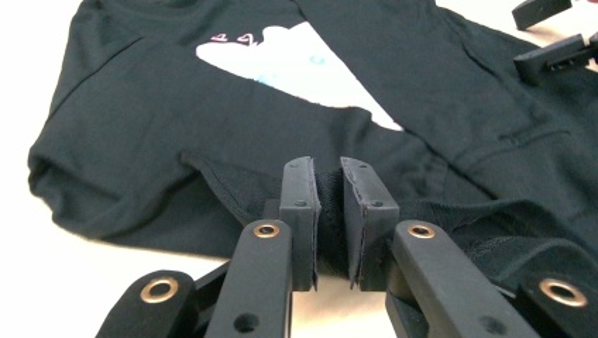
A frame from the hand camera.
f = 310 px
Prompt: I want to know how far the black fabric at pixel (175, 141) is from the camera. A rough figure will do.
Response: 190 millimeters

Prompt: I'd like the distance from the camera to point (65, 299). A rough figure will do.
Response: 140 millimeters

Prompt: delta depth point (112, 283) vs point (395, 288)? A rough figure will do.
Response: 74 millimeters

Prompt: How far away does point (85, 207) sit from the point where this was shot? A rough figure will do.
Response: 160 millimeters

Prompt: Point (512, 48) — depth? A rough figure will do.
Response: 274 millimeters

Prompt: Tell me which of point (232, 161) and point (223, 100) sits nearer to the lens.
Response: Point (232, 161)

